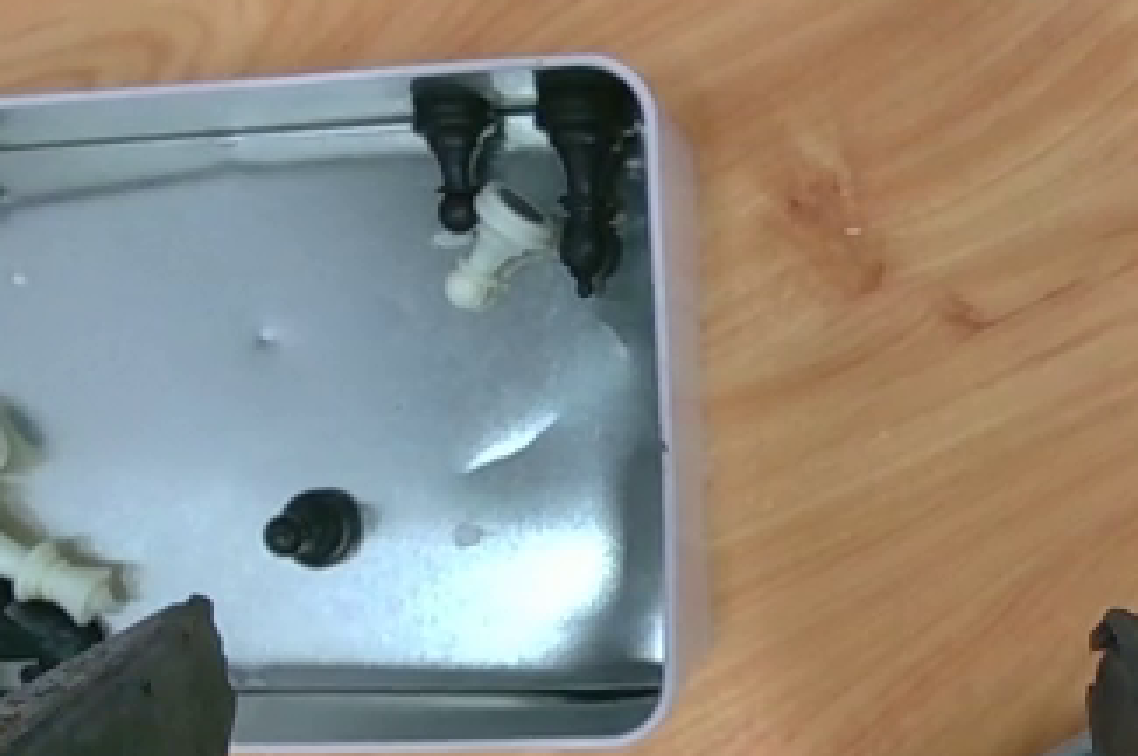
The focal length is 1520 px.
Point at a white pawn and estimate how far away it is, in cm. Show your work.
Position in the image: (516, 232)
Edge pixels: (446, 290), (530, 206)
Size in the image = sqrt((530 - 446)^2 + (290 - 206)^2) = 119 px
Physical size ≈ 2.4 cm
Depth = focal length * physical size / size in the image = 1520 * 2.4 / 119 = 30.7 cm
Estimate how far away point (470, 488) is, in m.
0.30
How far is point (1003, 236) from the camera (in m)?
0.29
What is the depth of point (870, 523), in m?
0.29
